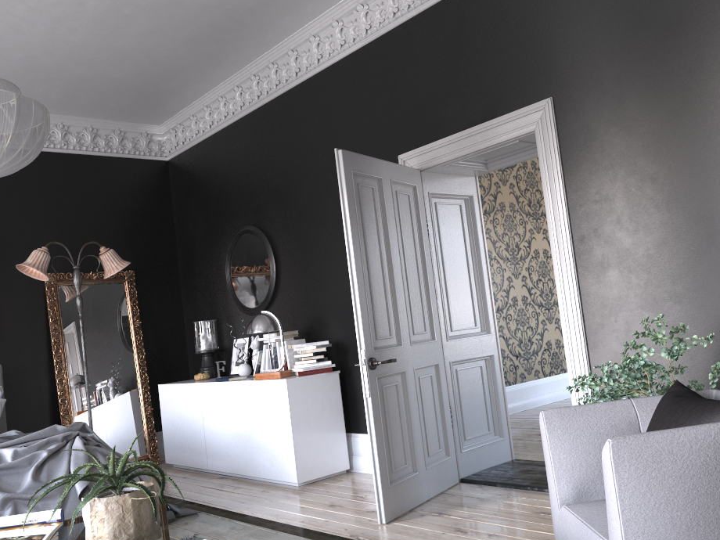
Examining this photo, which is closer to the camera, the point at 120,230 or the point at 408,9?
the point at 408,9

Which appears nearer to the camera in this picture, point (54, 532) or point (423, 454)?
point (54, 532)

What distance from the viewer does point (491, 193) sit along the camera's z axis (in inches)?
344

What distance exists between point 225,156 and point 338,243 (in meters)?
2.09

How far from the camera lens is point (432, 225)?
5.37 metres

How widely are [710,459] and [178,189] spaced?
714cm

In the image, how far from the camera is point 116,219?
790cm

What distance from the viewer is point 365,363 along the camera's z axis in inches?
170

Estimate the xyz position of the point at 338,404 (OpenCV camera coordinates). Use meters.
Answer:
(-0.18, 1.15, 5.92)

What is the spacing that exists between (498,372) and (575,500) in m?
2.98

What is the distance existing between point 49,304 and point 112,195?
1459 millimetres

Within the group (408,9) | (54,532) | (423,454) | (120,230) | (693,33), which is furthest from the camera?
(120,230)

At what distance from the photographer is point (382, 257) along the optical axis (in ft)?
15.4

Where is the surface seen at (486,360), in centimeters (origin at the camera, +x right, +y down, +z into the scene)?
(102, 73, 563)

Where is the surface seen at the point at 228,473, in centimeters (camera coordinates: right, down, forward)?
(-123, 190, 644)

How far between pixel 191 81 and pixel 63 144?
5.60ft

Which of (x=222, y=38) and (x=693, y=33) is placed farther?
(x=222, y=38)

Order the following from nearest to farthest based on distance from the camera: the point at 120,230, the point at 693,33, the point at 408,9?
the point at 693,33 → the point at 408,9 → the point at 120,230

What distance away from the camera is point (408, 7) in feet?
17.4

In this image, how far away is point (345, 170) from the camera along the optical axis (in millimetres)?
4446

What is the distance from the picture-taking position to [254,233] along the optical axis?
6.98 m

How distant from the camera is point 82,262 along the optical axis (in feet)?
24.9

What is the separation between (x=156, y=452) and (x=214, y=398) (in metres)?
1.64
